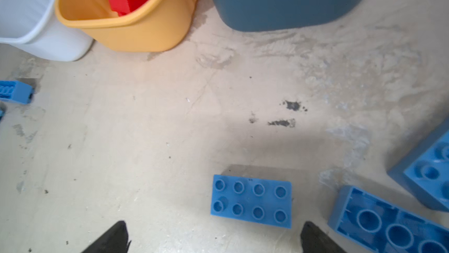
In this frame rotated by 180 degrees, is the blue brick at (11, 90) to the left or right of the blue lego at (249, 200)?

Right

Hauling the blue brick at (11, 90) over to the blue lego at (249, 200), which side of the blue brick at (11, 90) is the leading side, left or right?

Right

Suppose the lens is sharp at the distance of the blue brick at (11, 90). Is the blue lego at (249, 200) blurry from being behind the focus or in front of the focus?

In front of the focus

